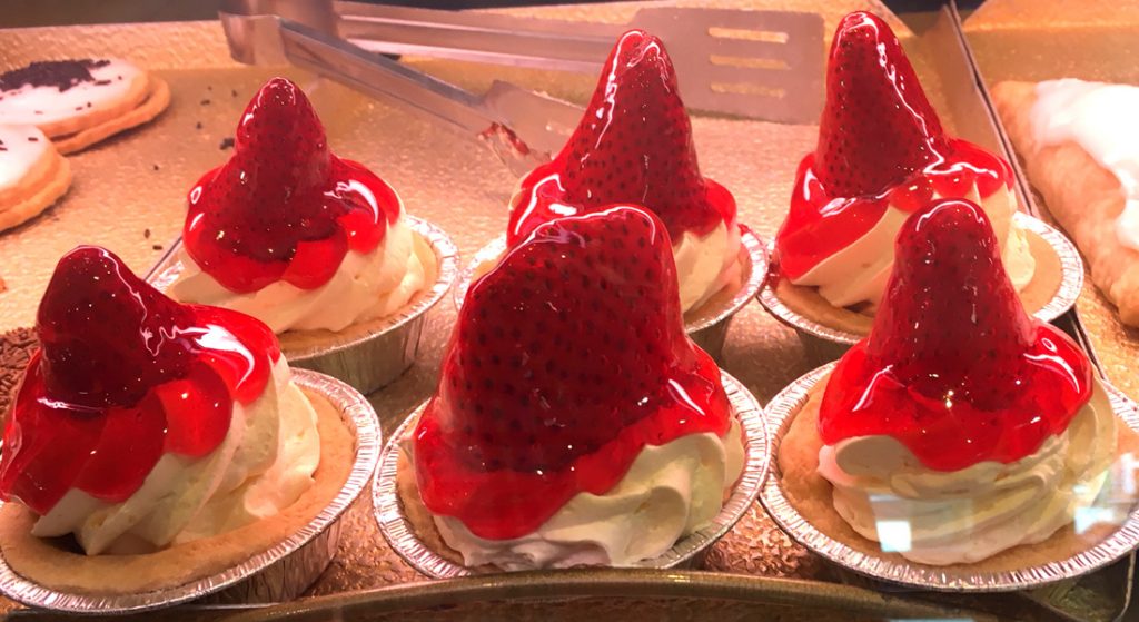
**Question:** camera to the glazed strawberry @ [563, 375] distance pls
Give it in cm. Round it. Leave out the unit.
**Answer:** 35

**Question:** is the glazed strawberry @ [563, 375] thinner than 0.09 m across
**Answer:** Yep

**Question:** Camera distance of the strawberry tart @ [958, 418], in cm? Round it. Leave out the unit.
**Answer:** 36

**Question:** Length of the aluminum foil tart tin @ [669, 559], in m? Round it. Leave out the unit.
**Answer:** 0.08

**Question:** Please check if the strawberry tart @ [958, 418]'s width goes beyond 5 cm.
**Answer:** Yep

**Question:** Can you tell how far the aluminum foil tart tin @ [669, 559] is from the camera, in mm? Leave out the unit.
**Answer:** 362

